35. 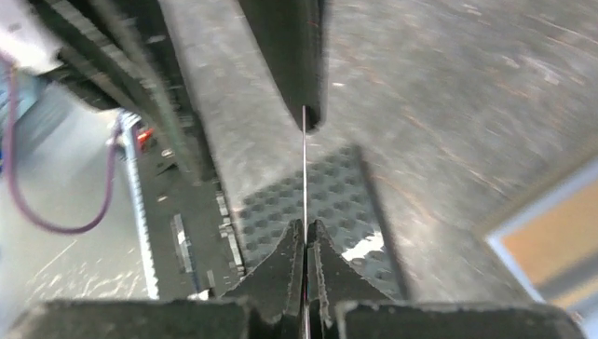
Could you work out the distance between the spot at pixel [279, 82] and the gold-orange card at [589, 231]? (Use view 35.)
roughly 21 cm
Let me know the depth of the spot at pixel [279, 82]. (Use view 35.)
roughly 16 cm
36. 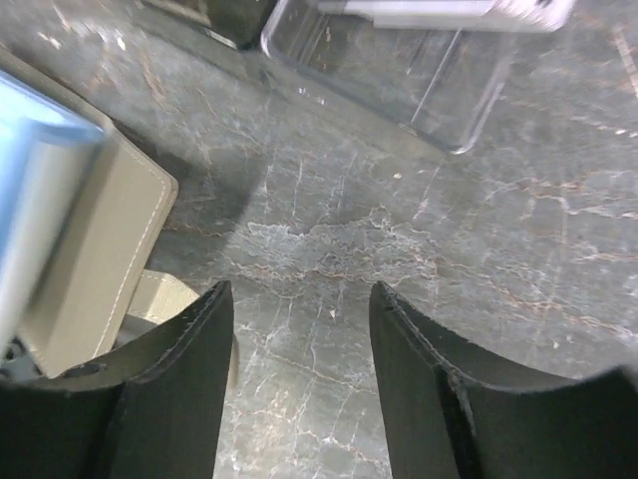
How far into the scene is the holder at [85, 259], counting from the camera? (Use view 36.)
roughly 21 cm
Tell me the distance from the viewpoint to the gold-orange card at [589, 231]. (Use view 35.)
roughly 23 cm
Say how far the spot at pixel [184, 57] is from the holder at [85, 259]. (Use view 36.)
roughly 11 cm
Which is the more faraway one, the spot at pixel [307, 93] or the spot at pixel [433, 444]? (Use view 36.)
the spot at pixel [307, 93]
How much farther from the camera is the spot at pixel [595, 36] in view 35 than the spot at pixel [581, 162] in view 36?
6 cm
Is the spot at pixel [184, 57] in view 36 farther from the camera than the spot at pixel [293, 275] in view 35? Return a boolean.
true
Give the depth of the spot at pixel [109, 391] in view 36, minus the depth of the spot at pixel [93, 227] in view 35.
-48 cm
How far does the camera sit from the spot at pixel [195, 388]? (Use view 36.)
roughly 10 cm
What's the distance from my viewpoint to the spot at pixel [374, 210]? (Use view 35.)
roughly 32 cm
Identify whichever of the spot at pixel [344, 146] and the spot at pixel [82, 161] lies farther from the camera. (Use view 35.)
the spot at pixel [82, 161]
